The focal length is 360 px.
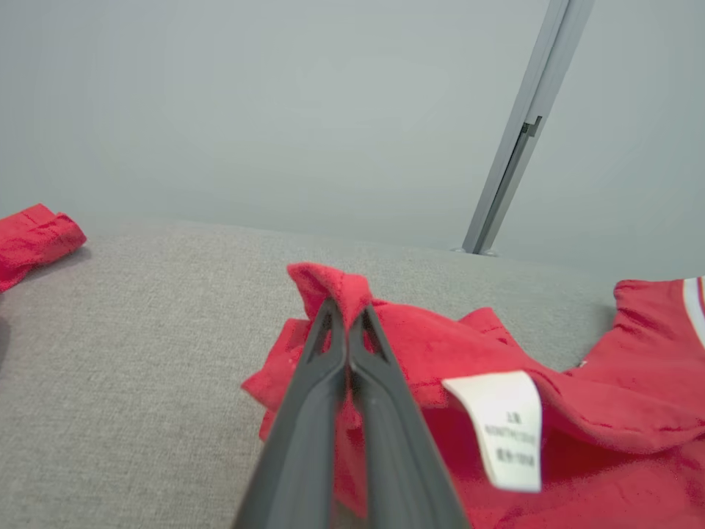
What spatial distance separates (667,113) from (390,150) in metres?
0.500

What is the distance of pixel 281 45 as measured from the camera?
0.544 meters

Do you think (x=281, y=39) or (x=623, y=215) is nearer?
(x=281, y=39)

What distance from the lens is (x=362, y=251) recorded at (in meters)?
0.386

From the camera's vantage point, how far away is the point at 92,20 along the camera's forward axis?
51.2cm

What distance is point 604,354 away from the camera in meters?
0.261

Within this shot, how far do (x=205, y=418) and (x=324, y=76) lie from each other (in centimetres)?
53.7

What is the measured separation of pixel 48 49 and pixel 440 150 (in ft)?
2.067

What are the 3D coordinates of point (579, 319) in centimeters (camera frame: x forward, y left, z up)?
(32.2, -20.8, -5.0)

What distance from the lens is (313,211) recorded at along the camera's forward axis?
0.676m

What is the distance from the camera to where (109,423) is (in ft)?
0.575

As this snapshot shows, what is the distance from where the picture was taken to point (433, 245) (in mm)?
728

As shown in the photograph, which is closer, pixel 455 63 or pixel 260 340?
pixel 260 340

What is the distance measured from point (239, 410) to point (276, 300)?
0.103m

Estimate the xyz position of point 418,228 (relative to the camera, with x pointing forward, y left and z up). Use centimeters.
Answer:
(70.8, -13.1, 7.0)

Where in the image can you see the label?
(506, 426)

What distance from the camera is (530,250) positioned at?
29.69 inches
